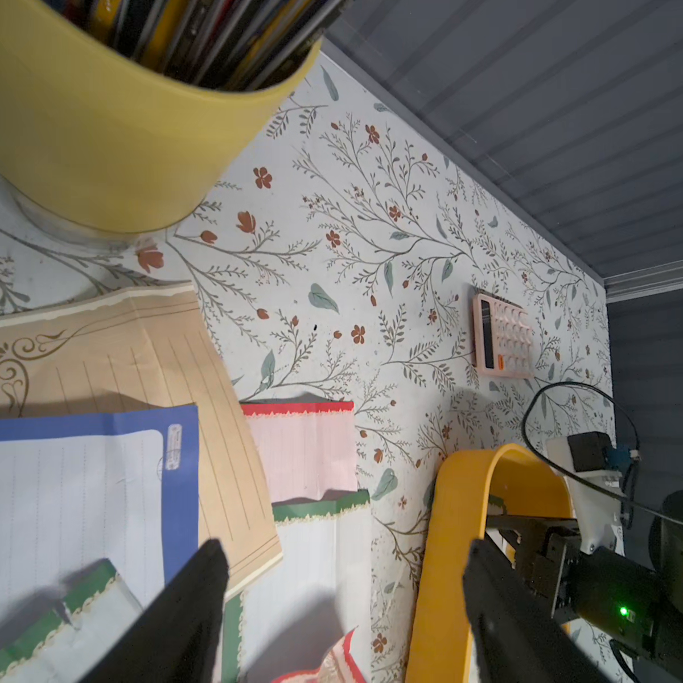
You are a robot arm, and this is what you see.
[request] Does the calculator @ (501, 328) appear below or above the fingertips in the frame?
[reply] above
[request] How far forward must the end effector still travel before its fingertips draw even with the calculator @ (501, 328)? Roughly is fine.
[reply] 0.35 m
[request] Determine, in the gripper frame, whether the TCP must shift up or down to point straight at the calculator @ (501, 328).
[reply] down
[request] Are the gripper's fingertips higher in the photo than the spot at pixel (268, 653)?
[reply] yes
